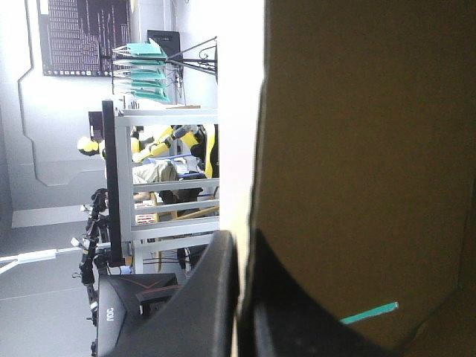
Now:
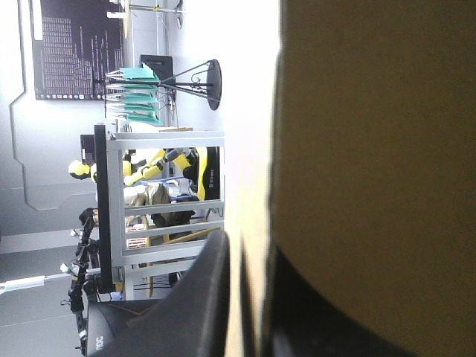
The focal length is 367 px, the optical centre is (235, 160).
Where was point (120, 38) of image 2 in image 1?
[126, 12]
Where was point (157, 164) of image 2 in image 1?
[165, 142]
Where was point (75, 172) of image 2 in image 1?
[84, 148]
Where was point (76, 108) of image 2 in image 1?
[84, 85]
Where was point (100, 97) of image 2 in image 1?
[107, 73]
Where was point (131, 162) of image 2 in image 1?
[139, 139]
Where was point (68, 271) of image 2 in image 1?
[79, 245]
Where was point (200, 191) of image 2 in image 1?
[207, 169]
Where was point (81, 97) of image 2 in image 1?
[88, 73]
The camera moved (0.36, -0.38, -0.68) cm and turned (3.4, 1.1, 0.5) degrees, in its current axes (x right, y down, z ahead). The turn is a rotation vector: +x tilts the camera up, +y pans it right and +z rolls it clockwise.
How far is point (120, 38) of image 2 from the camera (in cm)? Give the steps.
Match in image 1: (126, 12)
Lens distortion: small
Without the rotation = (126, 12) rotated by (-3.4, -1.1, -0.5) degrees = (120, 37)
Disparity in y = 37 - 38 = -1 px, too small to triangulate
Estimated depth ≈ 469.1 cm
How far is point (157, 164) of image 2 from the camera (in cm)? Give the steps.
Match in image 1: (165, 142)
Lens distortion: small
Without the rotation = (165, 142) rotated by (-3.4, -1.1, -0.5) degrees = (158, 164)
Disparity in x = 158 - 157 = 1 px, too small to triangulate
Estimated depth ≈ 323.5 cm
